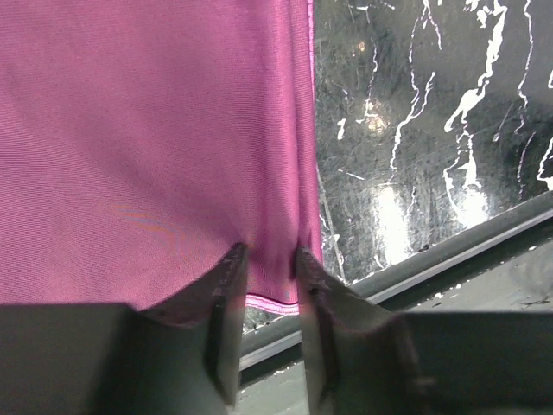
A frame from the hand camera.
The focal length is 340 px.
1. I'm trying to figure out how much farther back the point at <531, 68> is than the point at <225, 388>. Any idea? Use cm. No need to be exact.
7 cm
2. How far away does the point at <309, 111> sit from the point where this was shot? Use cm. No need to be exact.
13 cm
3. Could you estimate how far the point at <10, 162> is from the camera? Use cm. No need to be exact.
10 cm
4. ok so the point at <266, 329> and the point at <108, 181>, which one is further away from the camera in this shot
the point at <266, 329>
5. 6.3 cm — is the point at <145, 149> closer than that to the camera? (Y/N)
N
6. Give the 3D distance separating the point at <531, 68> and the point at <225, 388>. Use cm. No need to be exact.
18 cm
